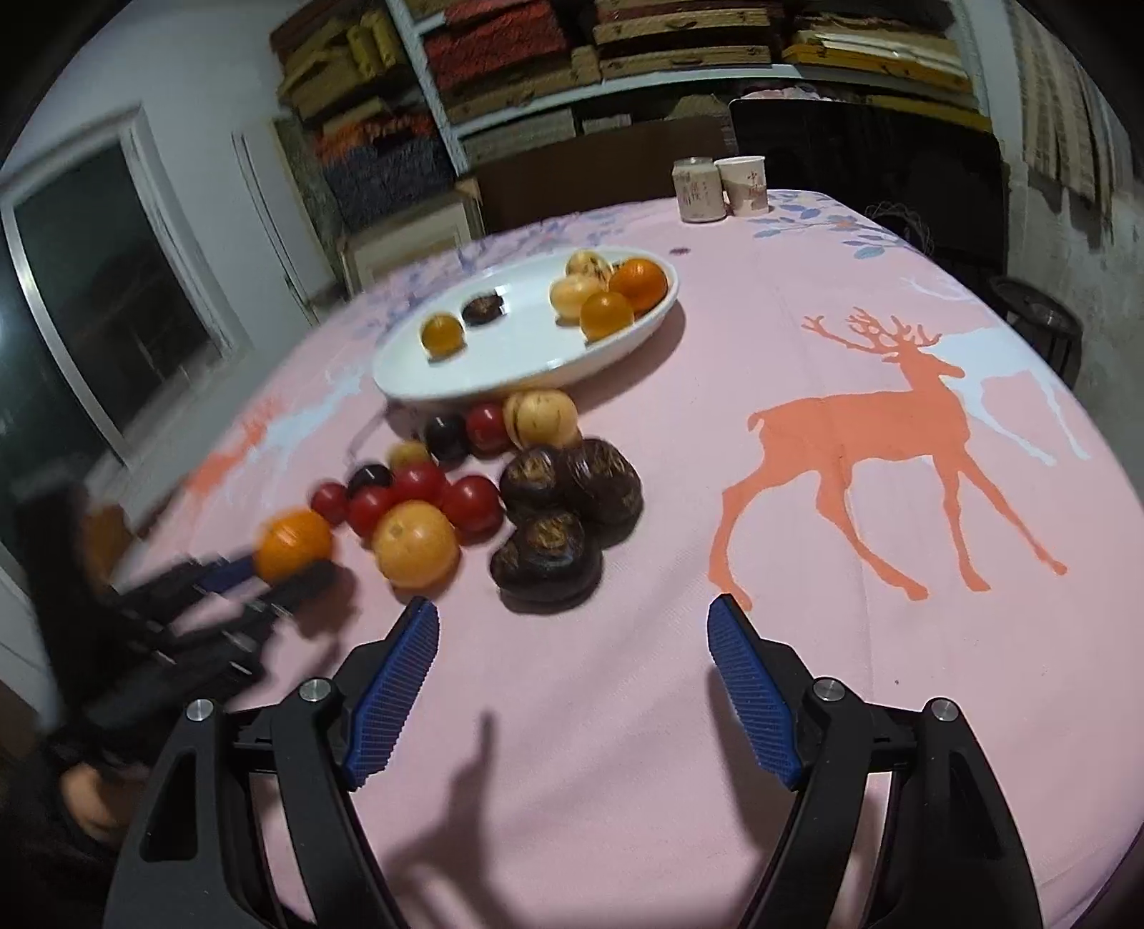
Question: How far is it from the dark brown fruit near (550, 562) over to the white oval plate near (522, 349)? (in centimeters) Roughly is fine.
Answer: 22 cm

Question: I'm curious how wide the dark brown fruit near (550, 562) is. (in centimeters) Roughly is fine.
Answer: 4 cm

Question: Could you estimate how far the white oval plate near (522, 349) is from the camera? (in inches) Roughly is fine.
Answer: 13 in

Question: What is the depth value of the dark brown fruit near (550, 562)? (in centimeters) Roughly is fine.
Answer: 17 cm

